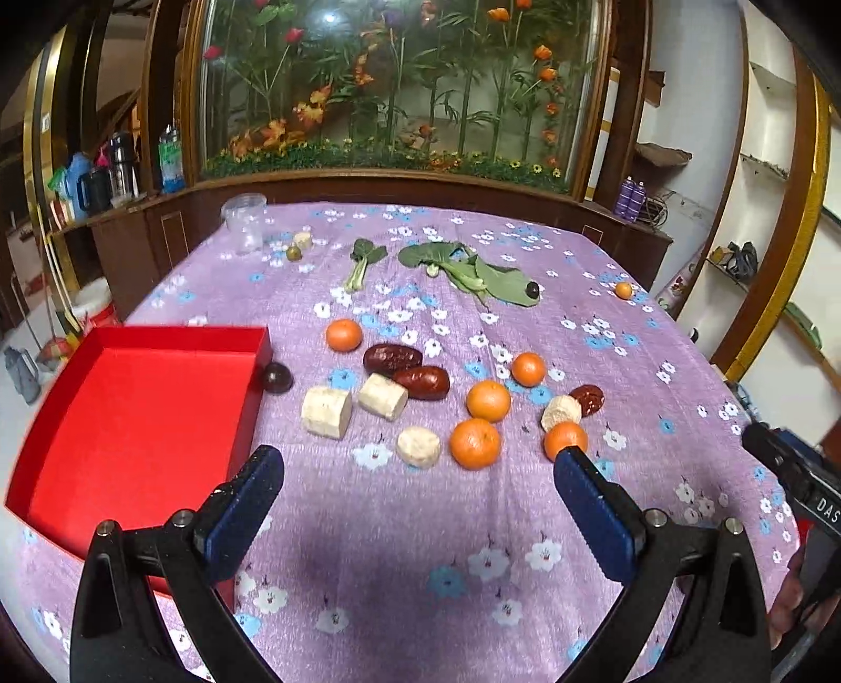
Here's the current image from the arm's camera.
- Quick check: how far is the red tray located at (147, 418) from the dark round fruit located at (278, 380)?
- My estimate is 13.1 cm.
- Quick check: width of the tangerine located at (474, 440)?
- I'd estimate 3.5 cm.
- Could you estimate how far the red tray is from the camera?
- Maybe 20.0 cm.
